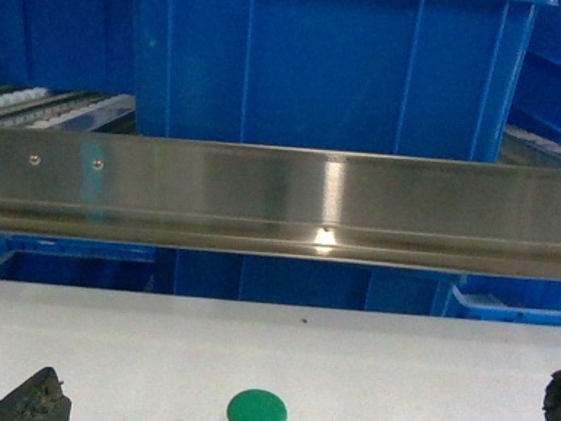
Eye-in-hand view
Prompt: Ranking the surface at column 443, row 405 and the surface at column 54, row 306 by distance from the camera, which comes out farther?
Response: Farther: the surface at column 54, row 306

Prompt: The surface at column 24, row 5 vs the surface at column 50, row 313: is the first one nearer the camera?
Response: no

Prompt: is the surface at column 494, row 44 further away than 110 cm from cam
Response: no

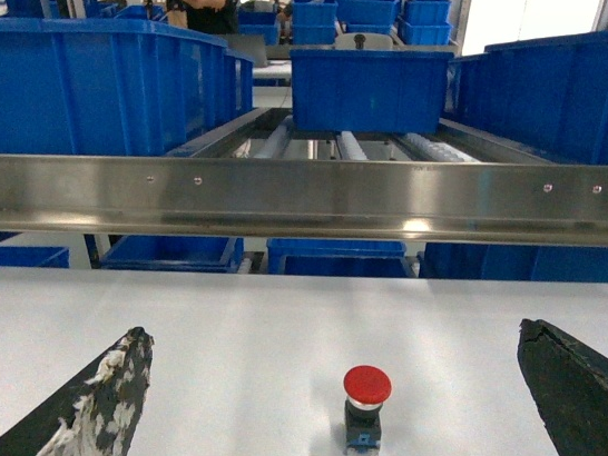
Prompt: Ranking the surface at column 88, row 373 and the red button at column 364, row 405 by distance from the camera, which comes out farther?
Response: Farther: the red button at column 364, row 405

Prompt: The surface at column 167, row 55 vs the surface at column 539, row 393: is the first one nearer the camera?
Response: no

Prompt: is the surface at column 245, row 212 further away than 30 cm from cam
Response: yes

